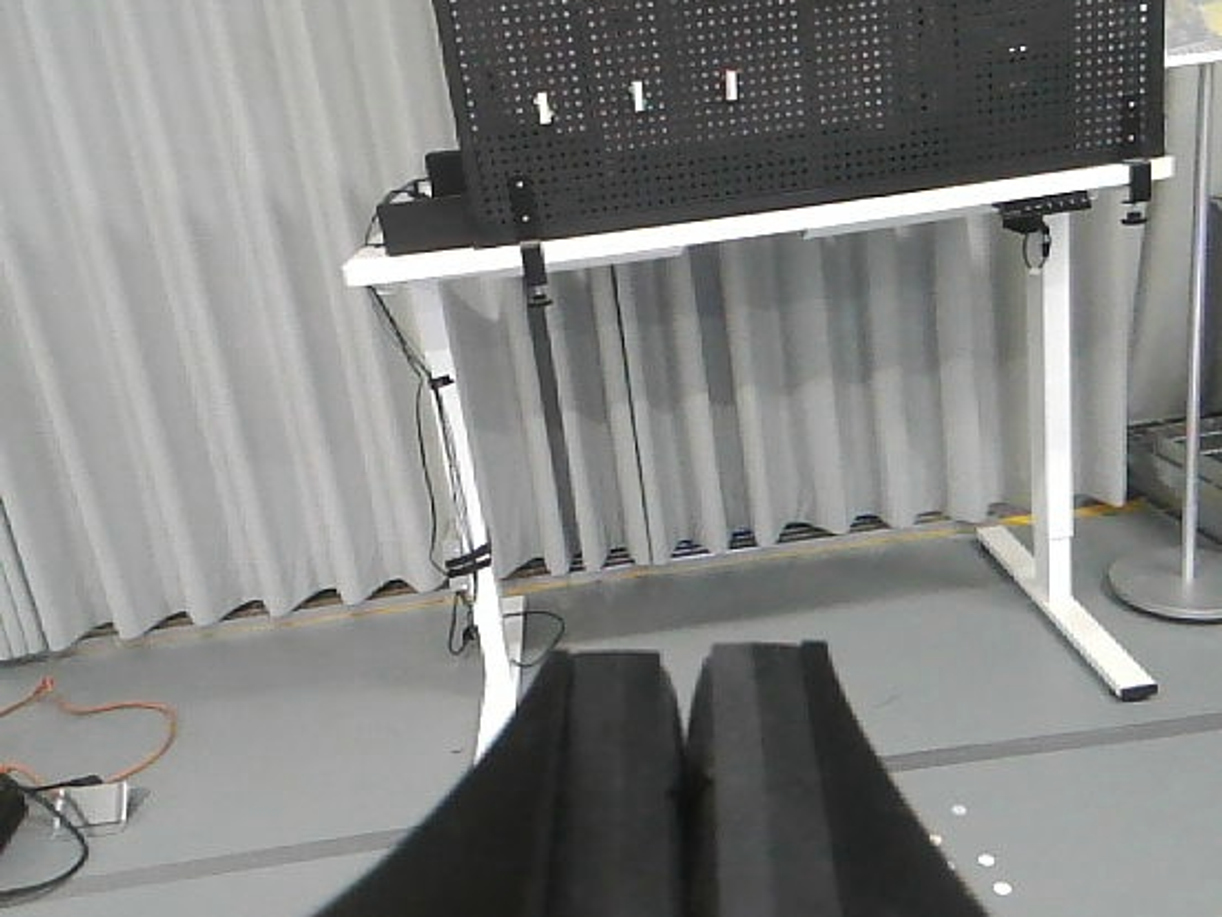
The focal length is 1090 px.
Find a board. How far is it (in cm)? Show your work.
Location: (884, 91)
Edges: (452, 107), (1163, 107)
Span in pixels = 1163 − 452 = 711 px
True span ≈ 98.3 cm
Distance = focal length × true span ÷ span in pixels = 1090 × 98.3 ÷ 711 = 150.7 cm
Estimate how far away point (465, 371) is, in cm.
226.1
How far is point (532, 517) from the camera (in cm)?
239.1
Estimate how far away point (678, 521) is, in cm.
243.1
